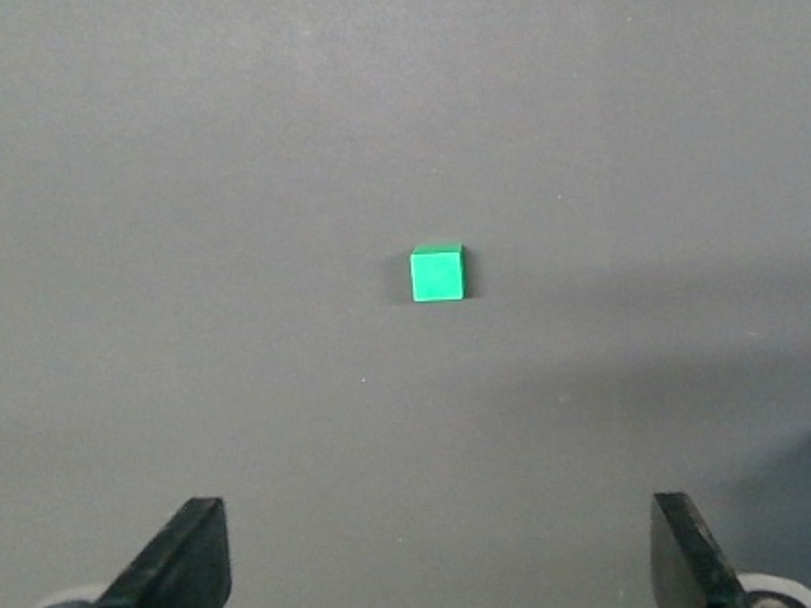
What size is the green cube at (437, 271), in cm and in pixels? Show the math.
True size: about 4.0 cm
Opposite edges: (437, 247), (437, 302)
Apparent size = 302 - 247 = 55 px
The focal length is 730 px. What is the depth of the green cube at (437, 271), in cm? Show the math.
Depth = focal length * true size / apparent size = 730 * 4.0 / 55 = 53.1 cm
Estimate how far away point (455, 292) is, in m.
0.534
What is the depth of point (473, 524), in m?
0.604
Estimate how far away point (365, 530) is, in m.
0.607
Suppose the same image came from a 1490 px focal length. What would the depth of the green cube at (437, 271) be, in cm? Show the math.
Depth = focal length * true size / apparent size = 1490 * 4.0 / 55 = 108.4 cm
